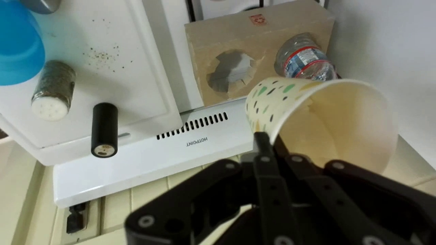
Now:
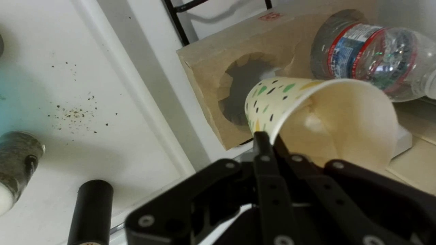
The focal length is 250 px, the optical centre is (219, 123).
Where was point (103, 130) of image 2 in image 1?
[119, 71]
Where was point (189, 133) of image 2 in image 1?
[179, 81]
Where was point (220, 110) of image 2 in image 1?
[206, 80]
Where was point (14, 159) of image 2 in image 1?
[64, 84]
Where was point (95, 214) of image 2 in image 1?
[109, 127]
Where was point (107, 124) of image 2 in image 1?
[123, 67]
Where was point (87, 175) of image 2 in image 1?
[101, 98]
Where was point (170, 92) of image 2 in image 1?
[171, 49]
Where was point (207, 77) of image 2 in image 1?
[203, 58]
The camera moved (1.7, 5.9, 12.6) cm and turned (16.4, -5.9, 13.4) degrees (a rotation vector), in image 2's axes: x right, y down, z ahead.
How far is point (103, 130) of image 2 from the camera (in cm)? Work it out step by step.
In image 1: (119, 71)
Lens distortion: small
Corrected for the turn = (119, 71) rotated by (-16.4, 5.9, -13.4) degrees = (147, 164)
Shift in x = 147 - 103 = 44 px
Pixels from centre = 147 - 219 = -72 px
Depth = (focal length * move right - pixels from centre * move ahead) / shift = (250 * 1.7 - (-72) * 12.6) / 44 = (425 - (-907.2)) / 44 = 1332.2 / 44 = 30.3 cm
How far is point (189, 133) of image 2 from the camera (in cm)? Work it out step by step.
In image 1: (179, 81)
Lens distortion: small
Corrected for the turn = (179, 81) rotated by (-16.4, 5.9, -13.4) degrees = (205, 160)
Shift in y = 160 - 133 = 27 px
Pixels from centre = 160 - 123 = 37 px
Depth = (focal length * move down - pixels from centre * move ahead) / shift = (250 * 5.9 - 37 * 12.6) / 27 = (1475 - 466.2) / 27 = 1008.8 / 27 = 37.4 cm
